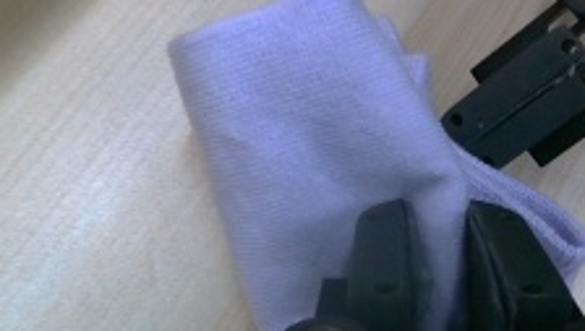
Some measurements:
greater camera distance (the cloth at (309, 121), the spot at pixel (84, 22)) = spot at pixel (84, 22)
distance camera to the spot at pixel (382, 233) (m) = 0.086
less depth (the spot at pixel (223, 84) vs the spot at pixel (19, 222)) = spot at pixel (223, 84)
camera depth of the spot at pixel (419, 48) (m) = 0.148
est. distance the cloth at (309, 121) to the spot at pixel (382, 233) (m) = 0.020
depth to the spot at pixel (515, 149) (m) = 0.100
